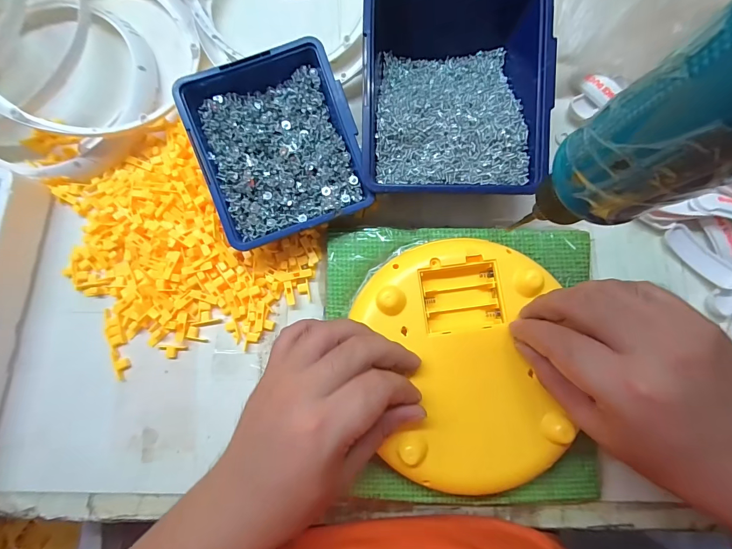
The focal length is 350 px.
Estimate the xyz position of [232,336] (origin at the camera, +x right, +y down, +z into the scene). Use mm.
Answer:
(-116, 53, 308)

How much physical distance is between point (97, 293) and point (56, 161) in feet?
0.438

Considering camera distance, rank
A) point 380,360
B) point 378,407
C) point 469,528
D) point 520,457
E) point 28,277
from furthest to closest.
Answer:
point 28,277 → point 469,528 → point 520,457 → point 380,360 → point 378,407

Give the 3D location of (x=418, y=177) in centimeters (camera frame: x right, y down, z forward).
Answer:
(4.2, -7.7, 27.7)

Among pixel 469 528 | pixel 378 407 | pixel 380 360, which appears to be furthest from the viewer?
pixel 469 528

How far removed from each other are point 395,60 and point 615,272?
0.906 feet

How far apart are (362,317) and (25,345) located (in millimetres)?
297

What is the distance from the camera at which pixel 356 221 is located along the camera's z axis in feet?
1.035

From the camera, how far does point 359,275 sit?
0.301 m

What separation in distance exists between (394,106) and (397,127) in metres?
0.022

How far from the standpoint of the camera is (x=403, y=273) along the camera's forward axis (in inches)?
10.22

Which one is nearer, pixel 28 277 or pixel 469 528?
pixel 469 528

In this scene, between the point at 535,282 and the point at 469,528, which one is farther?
the point at 469,528

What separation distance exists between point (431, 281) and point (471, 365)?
0.222 ft

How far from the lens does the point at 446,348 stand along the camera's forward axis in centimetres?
25.7

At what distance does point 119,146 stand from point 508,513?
46.2 centimetres

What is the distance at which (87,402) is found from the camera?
0.324 meters

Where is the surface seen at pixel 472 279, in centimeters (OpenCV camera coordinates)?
(8.2, 0.3, 27.1)

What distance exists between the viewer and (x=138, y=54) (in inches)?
12.59

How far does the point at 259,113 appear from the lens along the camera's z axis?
29.0 cm

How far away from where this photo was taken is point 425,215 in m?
0.319

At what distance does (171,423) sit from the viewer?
0.986 feet

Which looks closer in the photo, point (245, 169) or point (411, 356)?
point (411, 356)
